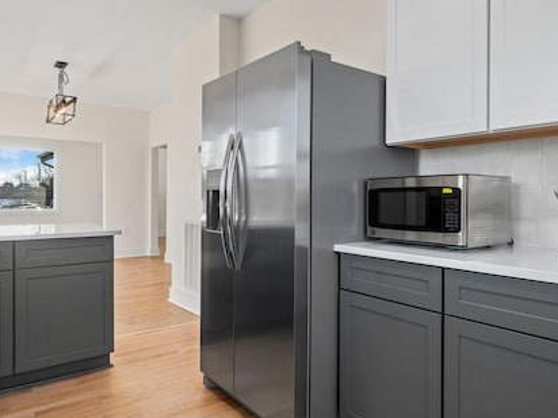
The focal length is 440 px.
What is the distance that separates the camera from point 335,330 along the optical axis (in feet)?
6.70

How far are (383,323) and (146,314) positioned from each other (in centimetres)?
314

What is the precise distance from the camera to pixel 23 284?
268 centimetres

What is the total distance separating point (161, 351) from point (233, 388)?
119 cm

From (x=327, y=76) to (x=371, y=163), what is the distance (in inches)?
19.3

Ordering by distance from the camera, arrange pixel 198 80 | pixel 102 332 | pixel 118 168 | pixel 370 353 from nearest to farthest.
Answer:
1. pixel 370 353
2. pixel 102 332
3. pixel 198 80
4. pixel 118 168

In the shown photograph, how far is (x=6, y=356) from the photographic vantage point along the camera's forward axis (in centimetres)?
264

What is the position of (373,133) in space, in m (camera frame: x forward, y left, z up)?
(2.17, -0.48, 0.38)

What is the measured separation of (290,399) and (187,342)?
1.76 meters

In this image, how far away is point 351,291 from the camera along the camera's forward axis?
1.99 meters

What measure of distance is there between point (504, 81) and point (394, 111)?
1.84 ft

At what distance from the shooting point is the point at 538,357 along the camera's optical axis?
1.30m

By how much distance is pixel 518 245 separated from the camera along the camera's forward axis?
1.94 metres

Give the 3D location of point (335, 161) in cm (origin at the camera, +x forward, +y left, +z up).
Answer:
(203, -27, 22)

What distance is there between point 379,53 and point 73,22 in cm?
300

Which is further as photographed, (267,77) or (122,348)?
(122,348)

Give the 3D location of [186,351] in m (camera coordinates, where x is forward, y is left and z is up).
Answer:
(3.34, 0.68, -1.06)

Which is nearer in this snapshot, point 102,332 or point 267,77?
point 267,77

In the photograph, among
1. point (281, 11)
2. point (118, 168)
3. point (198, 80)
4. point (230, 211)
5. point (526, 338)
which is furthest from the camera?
point (118, 168)

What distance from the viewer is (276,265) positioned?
6.68 feet

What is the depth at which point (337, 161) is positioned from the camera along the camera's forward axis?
2045 mm

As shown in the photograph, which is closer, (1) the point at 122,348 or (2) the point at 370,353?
(2) the point at 370,353

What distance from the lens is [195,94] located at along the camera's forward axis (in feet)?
14.4
